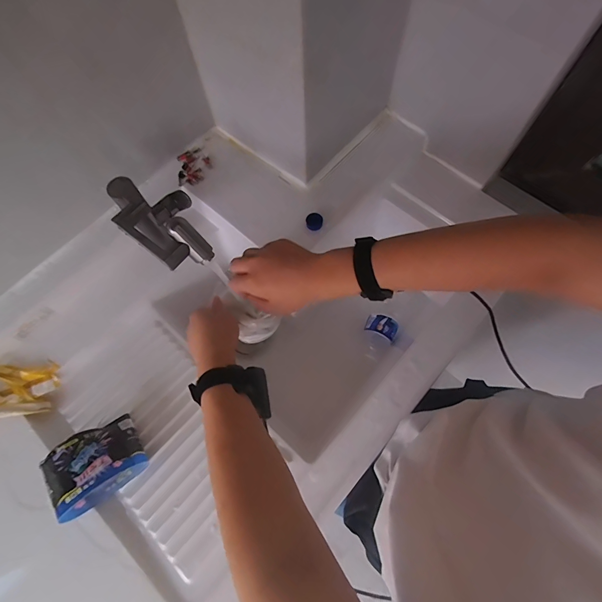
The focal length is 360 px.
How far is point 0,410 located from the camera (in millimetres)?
577

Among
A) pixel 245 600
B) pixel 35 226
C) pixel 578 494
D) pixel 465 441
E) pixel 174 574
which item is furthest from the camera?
pixel 35 226

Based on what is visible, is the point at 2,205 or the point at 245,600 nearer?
the point at 245,600

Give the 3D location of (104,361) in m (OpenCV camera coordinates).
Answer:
(-0.352, 0.108, 0.650)

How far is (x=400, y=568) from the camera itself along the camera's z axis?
319 mm

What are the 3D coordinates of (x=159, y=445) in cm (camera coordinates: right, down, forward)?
(-22.1, 22.5, 56.9)

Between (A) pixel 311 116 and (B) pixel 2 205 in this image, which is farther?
(A) pixel 311 116

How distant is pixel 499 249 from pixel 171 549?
58.1 cm

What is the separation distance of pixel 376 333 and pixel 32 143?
2.208ft

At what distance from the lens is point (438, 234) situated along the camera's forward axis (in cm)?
39.1

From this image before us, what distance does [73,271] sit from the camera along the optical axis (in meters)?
0.636

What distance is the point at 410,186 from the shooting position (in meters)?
0.707

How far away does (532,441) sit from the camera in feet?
1.073

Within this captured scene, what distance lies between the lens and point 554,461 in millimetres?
287

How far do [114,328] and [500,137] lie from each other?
2.511ft

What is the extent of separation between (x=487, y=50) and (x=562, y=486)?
583 millimetres

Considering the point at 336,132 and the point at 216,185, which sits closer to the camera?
the point at 216,185

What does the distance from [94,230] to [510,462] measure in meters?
0.683

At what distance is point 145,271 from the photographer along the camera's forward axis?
664mm

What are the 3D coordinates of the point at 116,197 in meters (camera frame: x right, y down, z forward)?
(-0.270, -0.151, 0.532)

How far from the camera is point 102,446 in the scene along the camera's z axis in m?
0.525

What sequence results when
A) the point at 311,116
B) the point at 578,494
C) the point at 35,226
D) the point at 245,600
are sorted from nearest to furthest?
the point at 578,494 < the point at 245,600 < the point at 35,226 < the point at 311,116

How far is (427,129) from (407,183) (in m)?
0.105
